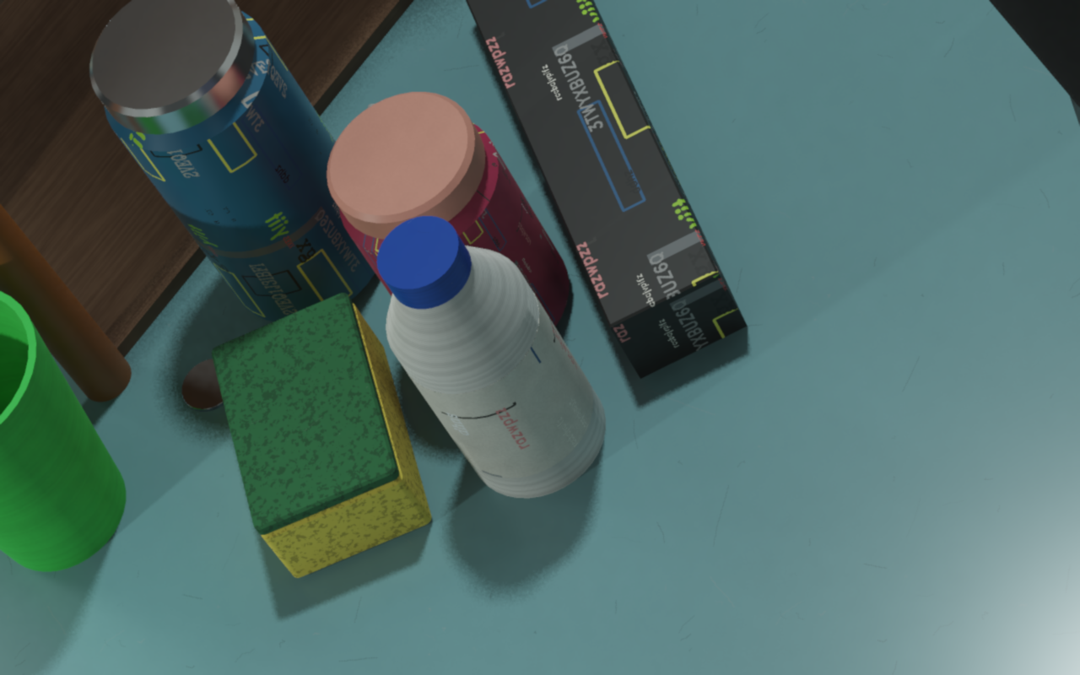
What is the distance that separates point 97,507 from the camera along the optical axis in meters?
1.404

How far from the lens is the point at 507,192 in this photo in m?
1.347

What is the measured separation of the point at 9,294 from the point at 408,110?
0.173 m

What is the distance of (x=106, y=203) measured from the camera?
4.926 ft

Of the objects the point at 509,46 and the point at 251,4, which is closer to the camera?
the point at 509,46

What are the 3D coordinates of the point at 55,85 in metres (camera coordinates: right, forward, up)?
(-0.201, 1.546, 0.105)

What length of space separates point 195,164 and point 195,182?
1.2 cm

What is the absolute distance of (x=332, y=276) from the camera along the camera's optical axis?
142.0 cm

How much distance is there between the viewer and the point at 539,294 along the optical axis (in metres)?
1.379

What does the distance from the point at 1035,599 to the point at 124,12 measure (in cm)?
39.3

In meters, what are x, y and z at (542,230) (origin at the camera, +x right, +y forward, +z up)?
(0.001, 1.382, 0.040)

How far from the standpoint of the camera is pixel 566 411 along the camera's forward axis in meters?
1.338

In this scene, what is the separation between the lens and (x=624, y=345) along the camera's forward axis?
1.357 m

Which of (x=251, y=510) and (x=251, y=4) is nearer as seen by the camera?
(x=251, y=510)

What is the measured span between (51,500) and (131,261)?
13.7cm

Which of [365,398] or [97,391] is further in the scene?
[97,391]

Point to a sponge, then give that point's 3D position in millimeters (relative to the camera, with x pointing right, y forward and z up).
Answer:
(320, 436), at (-80, 1361, -36)

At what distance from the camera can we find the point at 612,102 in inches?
55.17

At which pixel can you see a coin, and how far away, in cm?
(202, 387), 144.1 cm
